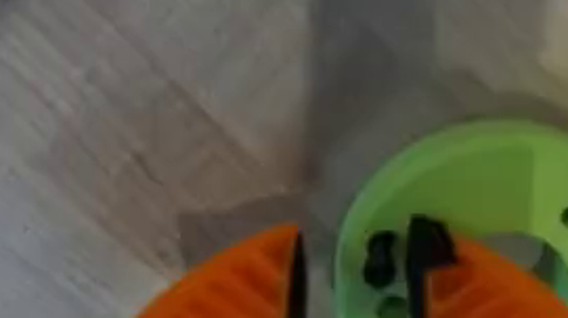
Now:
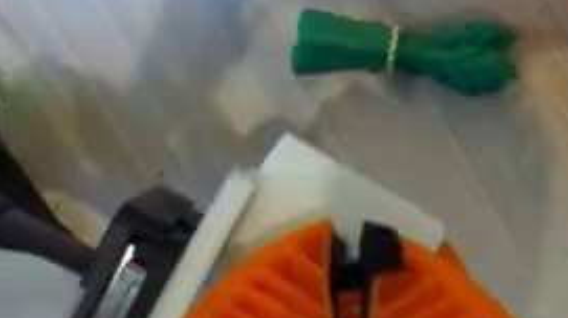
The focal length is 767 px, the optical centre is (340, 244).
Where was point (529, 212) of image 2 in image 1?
out of view
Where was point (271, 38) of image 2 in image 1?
out of view
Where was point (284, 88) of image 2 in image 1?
out of view
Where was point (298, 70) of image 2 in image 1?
out of view
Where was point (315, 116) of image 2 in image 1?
out of view
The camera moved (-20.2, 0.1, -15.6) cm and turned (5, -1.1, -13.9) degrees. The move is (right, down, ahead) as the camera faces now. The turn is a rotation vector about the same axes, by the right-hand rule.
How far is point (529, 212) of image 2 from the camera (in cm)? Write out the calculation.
In image 1: out of view, so can't triangulate
Estimated depth ≈ 37.6 cm
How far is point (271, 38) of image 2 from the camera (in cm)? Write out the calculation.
In image 1: out of view, so can't triangulate
Estimated depth ≈ 36.4 cm
